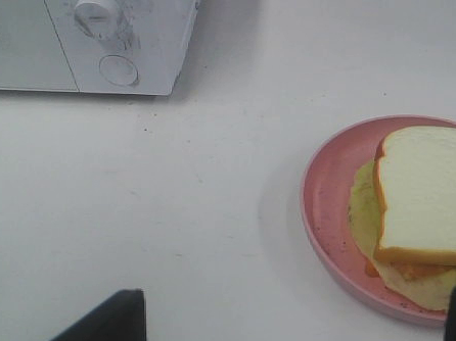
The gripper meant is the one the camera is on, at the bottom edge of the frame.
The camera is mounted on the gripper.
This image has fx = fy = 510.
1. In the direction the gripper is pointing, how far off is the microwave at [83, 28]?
Around 36.5 centimeters to go.
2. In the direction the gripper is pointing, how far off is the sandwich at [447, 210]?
Around 25.0 centimeters to go.
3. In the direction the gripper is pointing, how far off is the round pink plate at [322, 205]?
Around 29.8 centimeters to go.
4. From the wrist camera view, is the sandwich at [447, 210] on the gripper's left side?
No
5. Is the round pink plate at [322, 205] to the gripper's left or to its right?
Should be right.
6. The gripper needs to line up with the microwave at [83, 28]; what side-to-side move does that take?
Estimate: 17.5 centimeters left.
